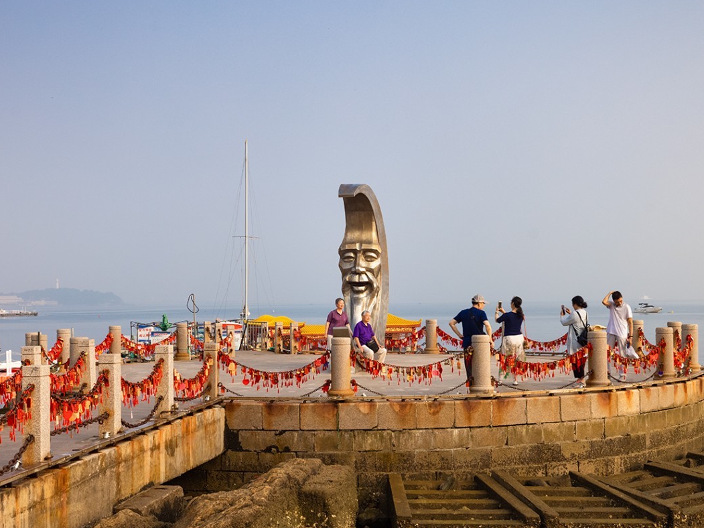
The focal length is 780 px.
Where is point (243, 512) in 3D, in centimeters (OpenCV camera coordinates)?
(-116, 266, 830)

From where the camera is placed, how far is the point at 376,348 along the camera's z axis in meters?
16.9

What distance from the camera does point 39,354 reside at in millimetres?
9152

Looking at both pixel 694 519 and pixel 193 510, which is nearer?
pixel 193 510

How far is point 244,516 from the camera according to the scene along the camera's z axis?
27.0 ft

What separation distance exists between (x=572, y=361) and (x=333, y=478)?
5992 mm

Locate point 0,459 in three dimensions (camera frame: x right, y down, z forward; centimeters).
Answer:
(-412, 230, 924)

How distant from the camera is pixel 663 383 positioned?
46.8 feet

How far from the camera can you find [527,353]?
78.4 feet

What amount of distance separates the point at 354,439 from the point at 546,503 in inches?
124

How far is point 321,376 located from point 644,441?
668 centimetres

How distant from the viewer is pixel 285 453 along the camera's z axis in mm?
12501

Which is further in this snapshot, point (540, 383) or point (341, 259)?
point (341, 259)

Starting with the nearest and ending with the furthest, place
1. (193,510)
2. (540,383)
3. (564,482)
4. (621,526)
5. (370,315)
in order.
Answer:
(193,510) < (621,526) < (564,482) < (540,383) < (370,315)

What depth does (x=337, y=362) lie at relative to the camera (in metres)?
12.8

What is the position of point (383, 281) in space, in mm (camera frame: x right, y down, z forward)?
(829, 458, 20453)

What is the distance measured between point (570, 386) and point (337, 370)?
14.3ft

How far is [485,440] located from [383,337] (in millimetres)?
7362

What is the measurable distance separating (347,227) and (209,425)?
28.4ft

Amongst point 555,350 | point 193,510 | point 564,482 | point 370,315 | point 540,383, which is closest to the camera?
point 193,510

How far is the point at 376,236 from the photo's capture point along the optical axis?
19762 millimetres

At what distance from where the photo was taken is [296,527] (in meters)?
8.99

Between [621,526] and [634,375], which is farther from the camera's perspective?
[634,375]
